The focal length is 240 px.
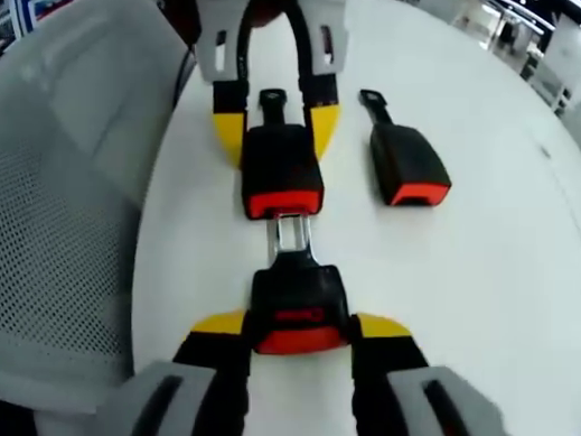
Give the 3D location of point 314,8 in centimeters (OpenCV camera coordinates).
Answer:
(1.4, -12.8, 10.2)

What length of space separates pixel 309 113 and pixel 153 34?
26.0 centimetres

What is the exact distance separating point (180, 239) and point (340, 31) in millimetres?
175

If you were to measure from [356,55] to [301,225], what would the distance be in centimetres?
31.6

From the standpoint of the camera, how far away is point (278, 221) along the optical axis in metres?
0.154

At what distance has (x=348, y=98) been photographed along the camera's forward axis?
23.3 centimetres

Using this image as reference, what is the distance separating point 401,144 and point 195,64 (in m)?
0.319

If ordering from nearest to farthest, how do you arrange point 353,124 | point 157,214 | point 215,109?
point 215,109 → point 157,214 → point 353,124

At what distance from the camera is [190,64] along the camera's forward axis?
0.286 m

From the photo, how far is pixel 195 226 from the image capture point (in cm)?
15.6

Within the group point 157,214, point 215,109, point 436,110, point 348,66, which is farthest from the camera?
point 348,66

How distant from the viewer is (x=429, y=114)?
23.0 cm

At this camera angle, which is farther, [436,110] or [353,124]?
[436,110]

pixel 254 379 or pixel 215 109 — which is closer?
pixel 254 379

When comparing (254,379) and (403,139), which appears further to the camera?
(403,139)

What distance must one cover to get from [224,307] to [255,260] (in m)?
0.036

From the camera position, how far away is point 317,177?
14.2 centimetres

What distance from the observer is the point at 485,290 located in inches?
5.21

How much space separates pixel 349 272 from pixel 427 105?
24.2 centimetres

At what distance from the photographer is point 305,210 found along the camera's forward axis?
149mm

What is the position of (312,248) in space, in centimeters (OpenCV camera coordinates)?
(1.4, 1.9, 15.1)

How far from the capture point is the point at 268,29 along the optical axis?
362 millimetres

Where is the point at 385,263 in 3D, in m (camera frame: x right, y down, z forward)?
(0.063, 0.031, 0.146)
